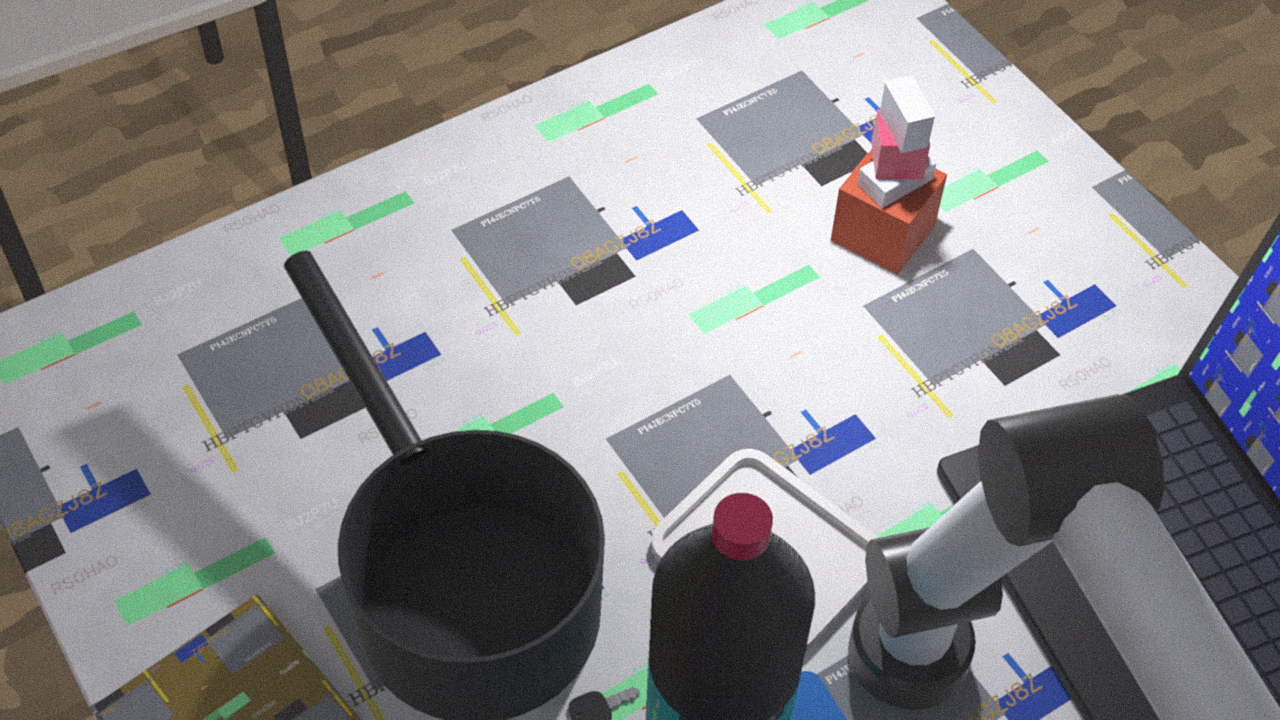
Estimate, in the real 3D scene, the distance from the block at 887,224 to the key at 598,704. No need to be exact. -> Approx. 44 centimetres.
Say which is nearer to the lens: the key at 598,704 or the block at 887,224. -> The key.
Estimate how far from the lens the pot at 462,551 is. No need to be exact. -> Approx. 119 centimetres.
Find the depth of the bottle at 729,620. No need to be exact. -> Approx. 88 centimetres.
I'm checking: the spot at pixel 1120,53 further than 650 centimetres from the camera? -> No.
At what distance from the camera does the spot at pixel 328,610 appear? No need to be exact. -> Approx. 117 centimetres.
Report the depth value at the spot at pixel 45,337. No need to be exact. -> Approx. 130 centimetres.
